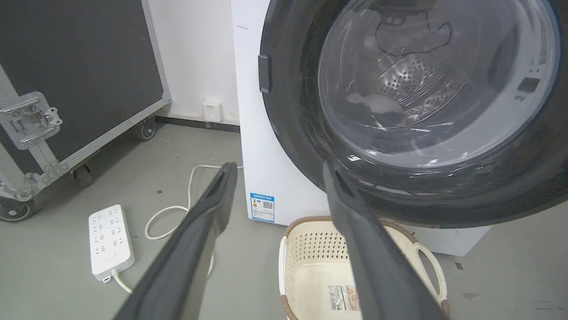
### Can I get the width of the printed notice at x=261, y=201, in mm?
approximately 67 millimetres

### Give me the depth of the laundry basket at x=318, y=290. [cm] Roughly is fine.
approximately 52 centimetres

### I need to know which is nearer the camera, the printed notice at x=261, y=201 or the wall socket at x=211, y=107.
the printed notice

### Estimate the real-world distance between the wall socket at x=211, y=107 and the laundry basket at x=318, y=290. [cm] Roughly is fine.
approximately 93 centimetres

